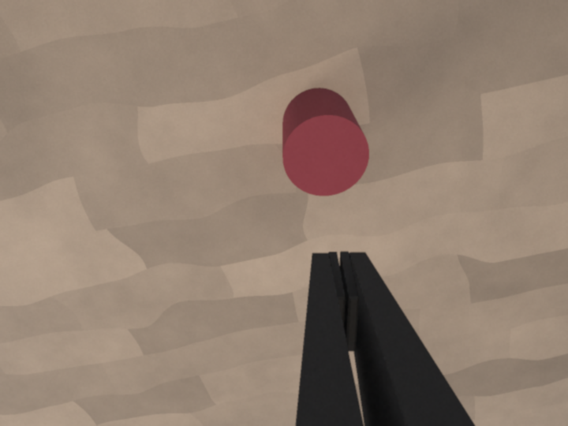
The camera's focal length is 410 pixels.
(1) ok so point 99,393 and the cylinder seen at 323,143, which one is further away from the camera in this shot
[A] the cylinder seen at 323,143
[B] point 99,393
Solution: [B] point 99,393
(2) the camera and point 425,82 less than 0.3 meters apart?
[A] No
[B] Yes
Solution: [B] Yes
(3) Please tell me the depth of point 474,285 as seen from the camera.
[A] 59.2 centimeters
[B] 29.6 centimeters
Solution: [B] 29.6 centimeters
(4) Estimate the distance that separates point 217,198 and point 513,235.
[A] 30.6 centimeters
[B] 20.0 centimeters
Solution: [B] 20.0 centimeters
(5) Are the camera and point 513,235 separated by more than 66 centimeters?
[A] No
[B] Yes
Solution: [A] No
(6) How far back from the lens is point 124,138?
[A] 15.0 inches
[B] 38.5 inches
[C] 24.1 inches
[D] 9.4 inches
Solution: [D] 9.4 inches
